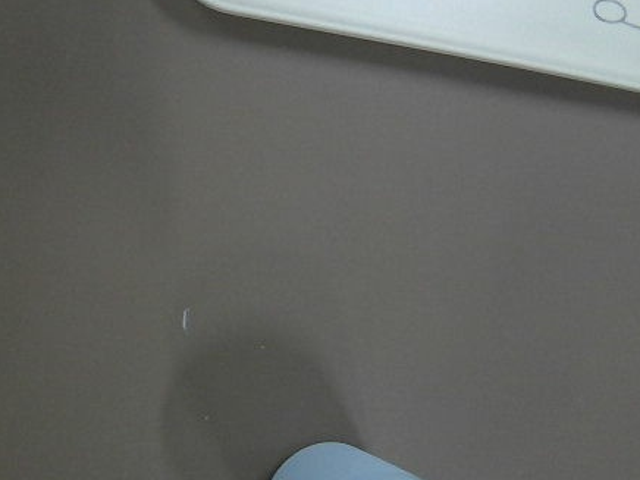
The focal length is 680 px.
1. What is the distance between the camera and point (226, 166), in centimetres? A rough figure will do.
30 cm
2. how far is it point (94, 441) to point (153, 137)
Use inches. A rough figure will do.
5 in
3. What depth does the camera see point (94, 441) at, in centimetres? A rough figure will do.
28 cm
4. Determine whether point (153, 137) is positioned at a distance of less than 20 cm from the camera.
Nope
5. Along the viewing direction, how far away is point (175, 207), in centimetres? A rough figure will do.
29 cm
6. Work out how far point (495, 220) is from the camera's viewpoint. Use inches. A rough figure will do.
13 in
